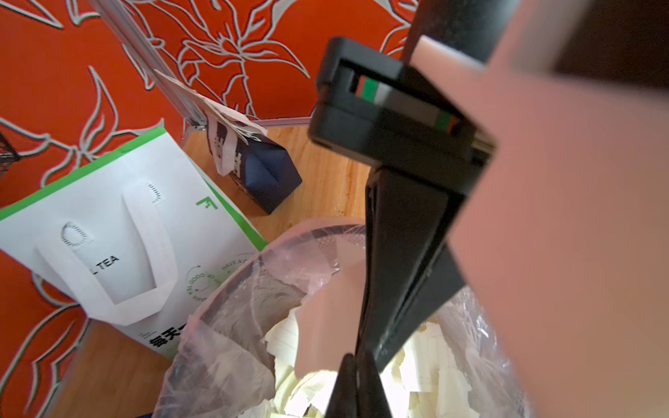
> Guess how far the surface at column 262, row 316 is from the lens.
23.8 cm
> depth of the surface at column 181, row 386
18.7 cm
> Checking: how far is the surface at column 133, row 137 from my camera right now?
65.5 cm
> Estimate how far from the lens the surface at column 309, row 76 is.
66.7 cm
